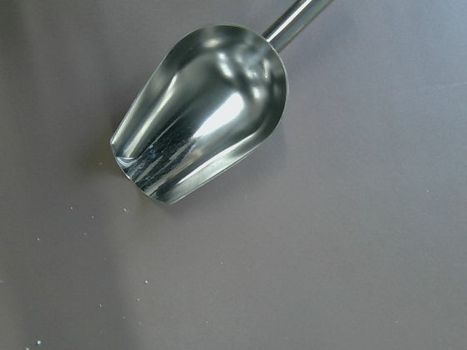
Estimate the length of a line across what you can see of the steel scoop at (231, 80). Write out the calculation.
Real span ≈ 9.3 cm
Edge pixels: (179, 41), (280, 117)
Span in pixels = √((280 - 179)² + (117 - 41)²) = 126 px
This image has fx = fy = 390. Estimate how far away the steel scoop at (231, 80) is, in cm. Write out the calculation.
Distance from the camera = focal length × real span / span in pixels = 390 × 9.3 / 126 = 28.8 cm
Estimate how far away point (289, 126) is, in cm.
32.7
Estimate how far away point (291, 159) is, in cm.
32.8
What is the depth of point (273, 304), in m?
0.330
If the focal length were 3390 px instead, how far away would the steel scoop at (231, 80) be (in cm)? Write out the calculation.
Distance from the camera = focal length × real span / span in pixels = 3390 × 9.3 / 126 = 250.2 cm
